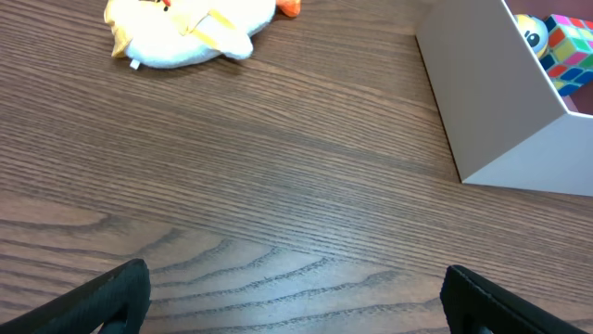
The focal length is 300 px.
Up/down (gripper camera) from the gripper axis to the colour cube near (567, 60) = up
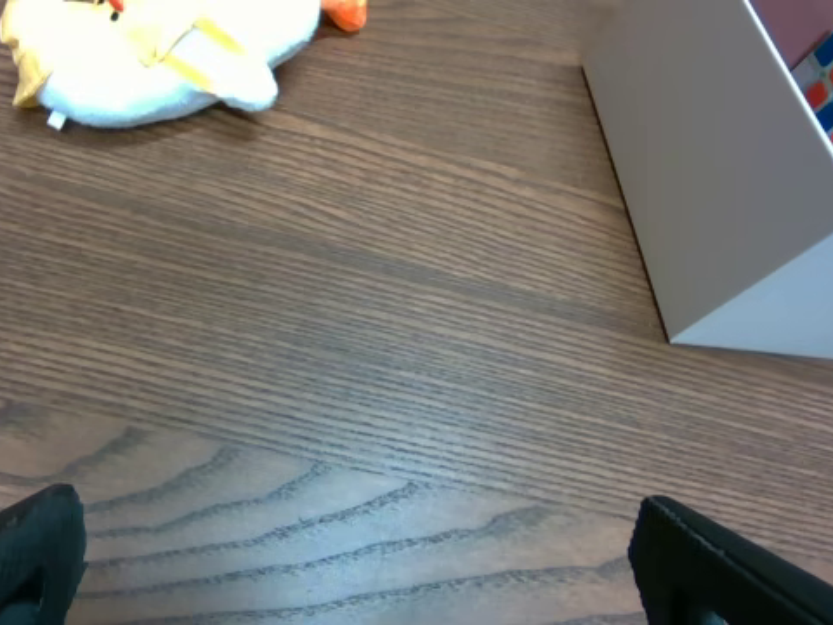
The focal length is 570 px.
Up/down (gripper camera) from the gripper axis to the white duck toy near (125, 61) = up
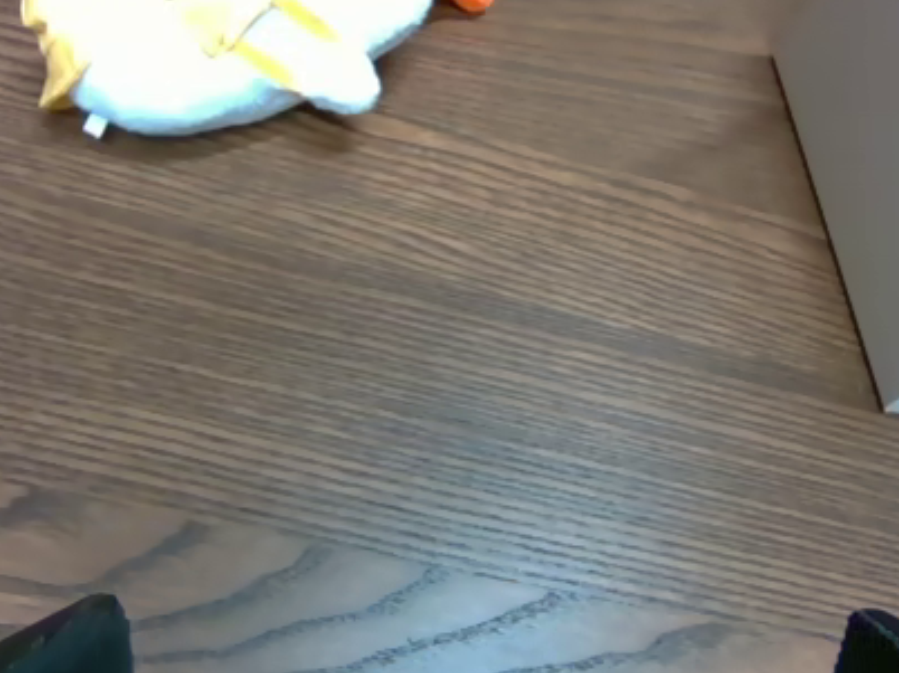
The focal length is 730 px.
Up/down (gripper camera) from the gripper axis to the duck near (184, 50) = up
